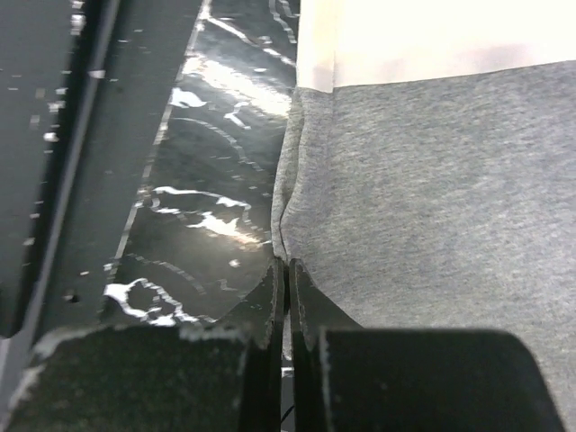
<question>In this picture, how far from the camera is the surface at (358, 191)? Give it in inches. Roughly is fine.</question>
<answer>Close to 6 inches.</answer>
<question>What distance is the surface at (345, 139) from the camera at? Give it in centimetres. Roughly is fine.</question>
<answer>Estimated at 14 centimetres.</answer>
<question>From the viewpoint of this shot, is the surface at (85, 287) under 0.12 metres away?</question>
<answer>Nope</answer>
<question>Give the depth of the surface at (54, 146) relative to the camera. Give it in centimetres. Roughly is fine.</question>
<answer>About 16 centimetres from the camera.</answer>
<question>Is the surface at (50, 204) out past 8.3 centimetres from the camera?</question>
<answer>Yep</answer>
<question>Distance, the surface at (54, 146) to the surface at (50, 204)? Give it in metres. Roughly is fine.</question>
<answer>Just about 0.03 metres.</answer>
